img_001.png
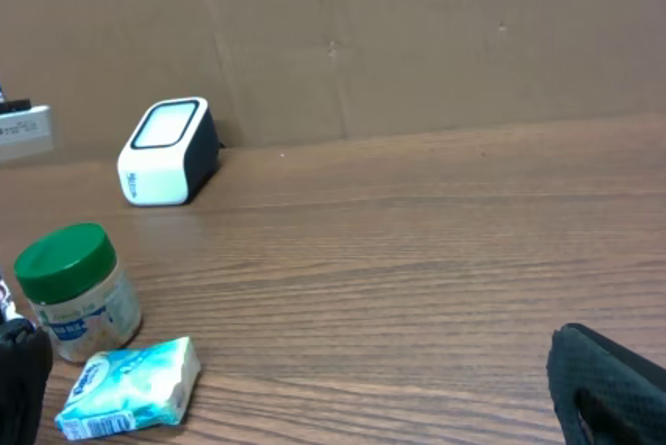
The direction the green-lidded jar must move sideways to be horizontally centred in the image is right.
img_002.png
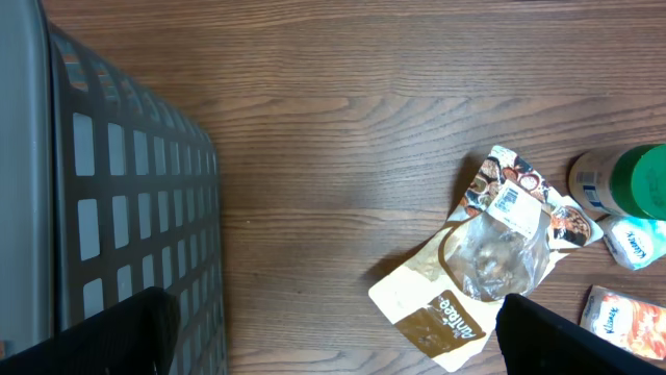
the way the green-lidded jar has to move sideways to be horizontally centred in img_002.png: left.
